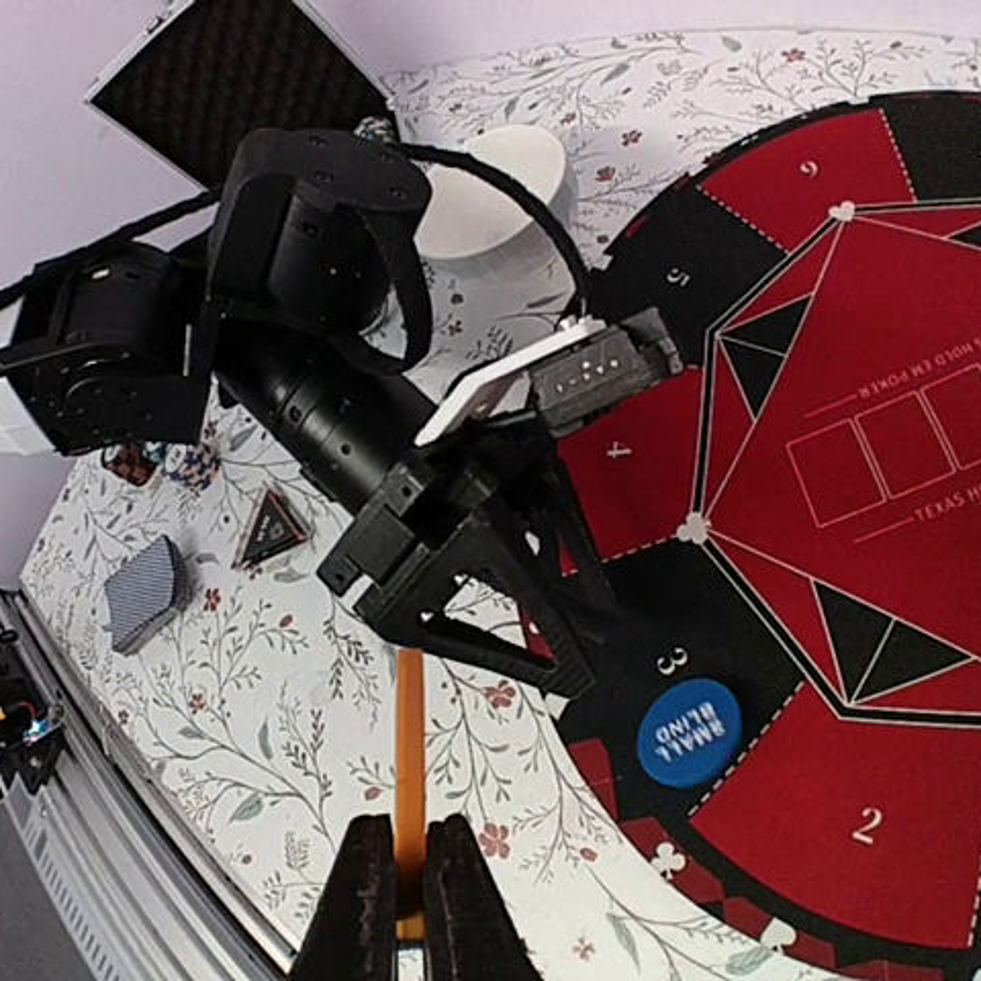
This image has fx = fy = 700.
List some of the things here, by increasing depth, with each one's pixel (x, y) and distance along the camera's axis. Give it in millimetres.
black triangular object: [908, 655], 229 mm
black triangular object: [857, 630], 246 mm
blue round button: [689, 736], 257 mm
black triangular object: [757, 370], 320 mm
black triangular object: [775, 330], 321 mm
white bowl: [469, 227], 393 mm
black triangular object: [274, 530], 473 mm
gray striped object: [148, 591], 504 mm
black mesh panel: [219, 72], 531 mm

